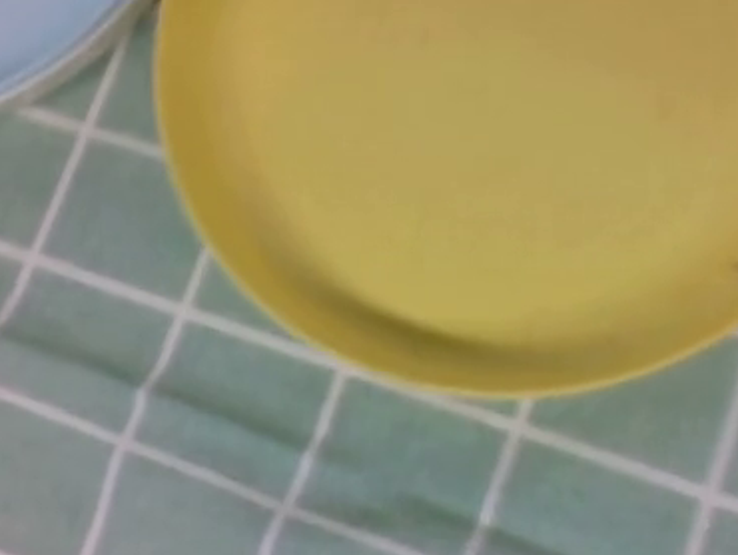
Q1. Give the depth of the mat at (x=186, y=426) relative to the camera. Answer in a sentence.
A1. The mat at (x=186, y=426) sits about 32.8 cm away.

Q2. How far is the yellow plate at (x=527, y=86) from me, looking through this camera? Tell me briefly.
A2. Somewhere near 32.6 cm.

Q3. what is distance of point (x=597, y=140) to the camera
Answer in a sentence.
A3. That's 31.7 cm.

Q4. From where this photo was taken, how far away is point (x=22, y=338)? Answer in a sentence.
A4. It's about 34.7 cm away.

Q5. What depth does the camera see point (x=681, y=478) at? Answer in a sentence.
A5. It's about 29.4 cm away.

Q6. What's the depth of point (x=24, y=308) in this frame? Tell me briefly.
A6. Estimated at 34.9 cm.

